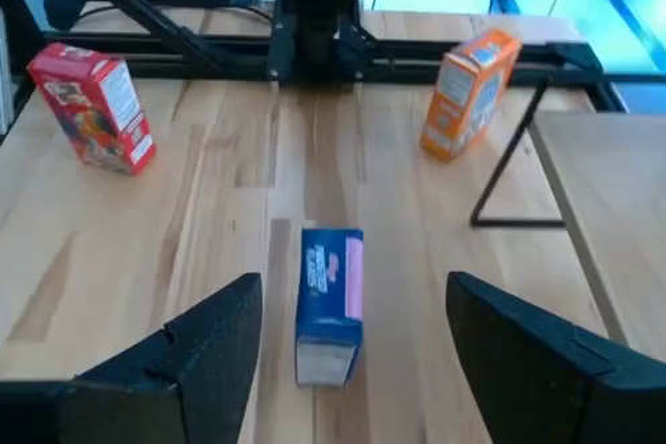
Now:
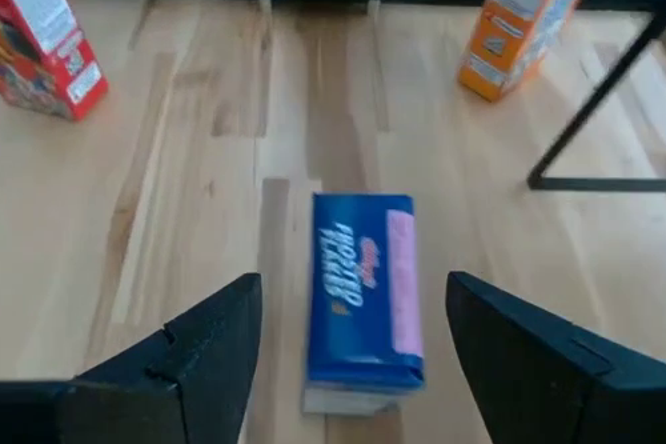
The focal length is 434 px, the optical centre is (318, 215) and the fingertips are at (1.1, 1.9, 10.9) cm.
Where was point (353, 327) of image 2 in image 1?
[321, 303]
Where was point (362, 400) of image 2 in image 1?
[332, 359]
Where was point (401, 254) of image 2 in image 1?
[353, 263]
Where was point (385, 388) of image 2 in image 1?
[342, 341]
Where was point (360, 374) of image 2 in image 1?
[326, 332]
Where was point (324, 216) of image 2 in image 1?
[308, 241]
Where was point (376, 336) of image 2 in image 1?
[334, 308]
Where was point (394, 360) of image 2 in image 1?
[345, 322]
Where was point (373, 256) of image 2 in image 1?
[335, 264]
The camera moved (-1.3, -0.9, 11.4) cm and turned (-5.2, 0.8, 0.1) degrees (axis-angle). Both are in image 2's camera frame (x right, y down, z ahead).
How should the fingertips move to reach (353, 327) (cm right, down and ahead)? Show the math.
In image 1: (321, 303)
Lens distortion: small
With the camera's turn undone = (321, 303) rotated by (5.2, -0.8, -0.1) degrees = (315, 263)
Shift in y = 263 - 327 = -64 px
Pixels from centre = 263 - 215 = 48 px
Depth = (focal length * move down - pixels from centre * move ahead) / shift = (434 * (-0.9) - 48 * 11.4) / (-64) = (-390.6 - 547.2) / (-64) = -937.8 / (-64) = 14.7 cm
Right of the camera = (x - centre x) * depth / focal length = (353 - 318) * 14.7 / 434 = 1.2 cm
Down from the camera = (y - centre y) * depth / focal length = (327 - 215) * 14.7 / 434 = 3.8 cm
From the fingertips = (right, down, depth) - fingertips = (1.2, 3.8, 14.7) - (1.1, 1.9, 10.9) = (0.1, 1.9, 3.8) cm
Between the fingers? no
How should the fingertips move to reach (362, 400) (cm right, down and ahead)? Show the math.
In image 1: (332, 359)
Lens distortion: small
With the camera's turn undone = (332, 359) rotated by (5.2, -0.8, -0.1) degrees = (326, 316)
Shift in y = 316 - 400 = -84 px
Pixels from centre = 316 - 215 = 101 px
Depth = (focal length * move down - pixels from centre * move ahead) / shift = (434 * (-0.9) - 101 * 11.4) / (-84) = (-390.6 - 1151.4) / (-84) = -1542 / (-84) = 18.4 cm
Right of the camera = (x - centre x) * depth / focal length = (362 - 318) * 18.4 / 434 = 1.9 cm
Down from the camera = (y - centre y) * depth / focal length = (400 - 215) * 18.4 / 434 = 7.8 cm
From the fingertips = (right, down, depth) - fingertips = (1.9, 7.8, 18.4) - (1.1, 1.9, 10.9) = (0.8, 5.9, 7.5) cm
Between the fingers? no
